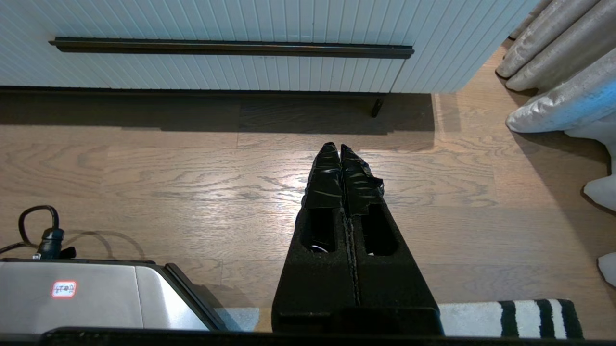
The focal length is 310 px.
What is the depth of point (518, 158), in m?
0.757
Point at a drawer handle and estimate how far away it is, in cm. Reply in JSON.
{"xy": [231, 46], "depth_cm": 51.3}
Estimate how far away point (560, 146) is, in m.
0.769
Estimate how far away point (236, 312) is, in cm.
64.9
